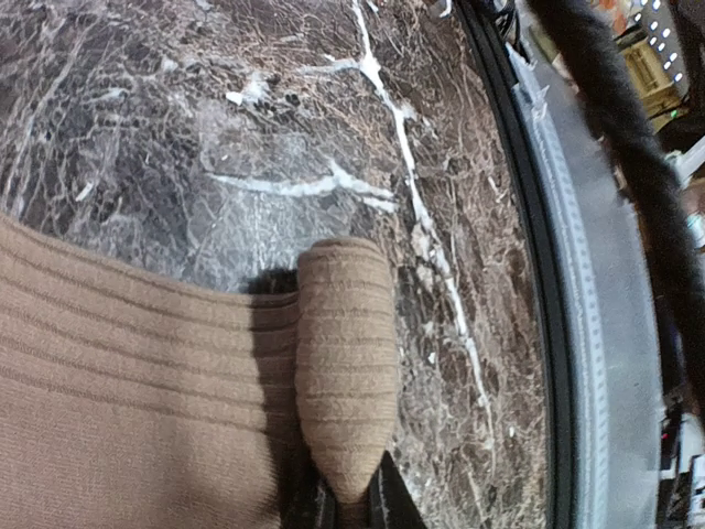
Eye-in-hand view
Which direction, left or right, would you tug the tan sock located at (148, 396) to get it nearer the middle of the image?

right

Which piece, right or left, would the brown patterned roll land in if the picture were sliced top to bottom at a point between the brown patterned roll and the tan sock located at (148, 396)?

right

